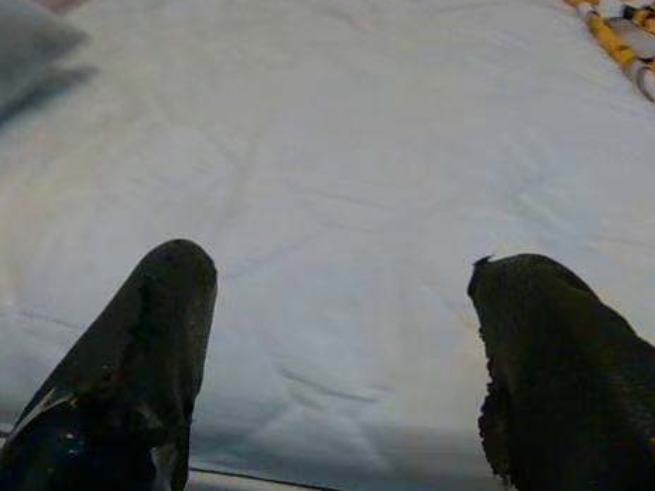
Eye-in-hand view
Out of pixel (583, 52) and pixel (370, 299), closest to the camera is pixel (370, 299).
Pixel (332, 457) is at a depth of 13 in.
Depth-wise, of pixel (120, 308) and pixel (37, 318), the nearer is pixel (120, 308).
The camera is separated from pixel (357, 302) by 14 in.
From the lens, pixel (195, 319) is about 3 in away.
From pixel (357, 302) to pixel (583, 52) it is 16 in.
